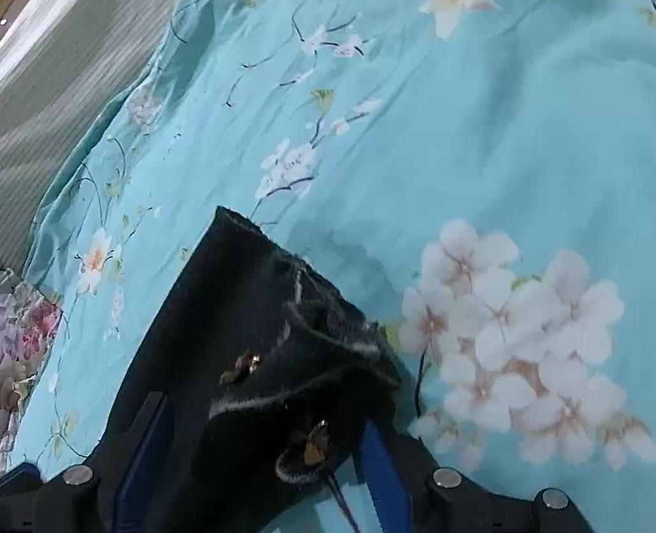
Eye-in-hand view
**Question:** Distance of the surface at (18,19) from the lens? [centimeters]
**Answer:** 41.9 cm

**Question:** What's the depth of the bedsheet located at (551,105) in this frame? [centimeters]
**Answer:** 11.5 cm

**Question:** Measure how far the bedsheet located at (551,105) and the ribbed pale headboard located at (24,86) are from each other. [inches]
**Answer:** 26.4 in

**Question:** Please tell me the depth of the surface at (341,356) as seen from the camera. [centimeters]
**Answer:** 10.3 cm

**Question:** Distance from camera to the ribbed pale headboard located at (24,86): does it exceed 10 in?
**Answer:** yes

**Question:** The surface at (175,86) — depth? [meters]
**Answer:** 0.478 m

